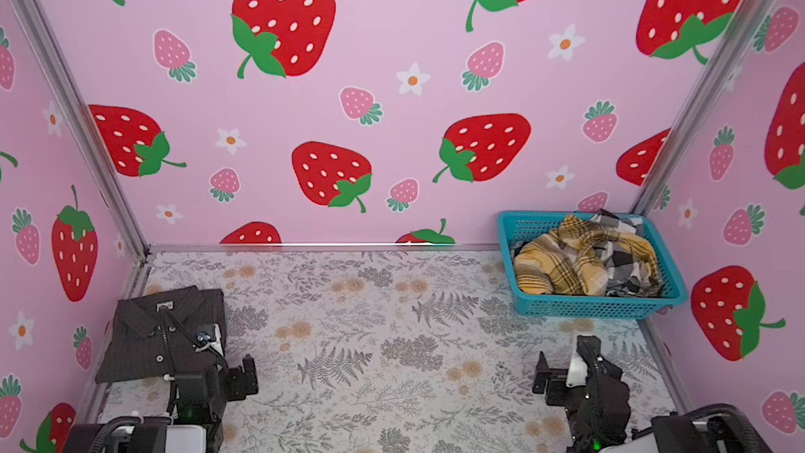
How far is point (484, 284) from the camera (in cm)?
116.5
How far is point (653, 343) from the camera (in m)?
1.120
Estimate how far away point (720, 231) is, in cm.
91.9
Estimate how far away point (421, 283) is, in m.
1.165
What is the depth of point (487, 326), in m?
1.091
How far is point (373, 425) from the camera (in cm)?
94.7
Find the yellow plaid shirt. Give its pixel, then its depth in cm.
(563, 261), 105.6 cm
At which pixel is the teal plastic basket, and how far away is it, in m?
(533, 305), 1.055 m
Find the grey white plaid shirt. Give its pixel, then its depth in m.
(626, 275), 1.015 m
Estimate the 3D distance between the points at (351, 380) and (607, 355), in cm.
53.4
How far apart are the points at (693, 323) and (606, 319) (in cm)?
15.7
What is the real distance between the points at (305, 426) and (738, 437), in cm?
65.4
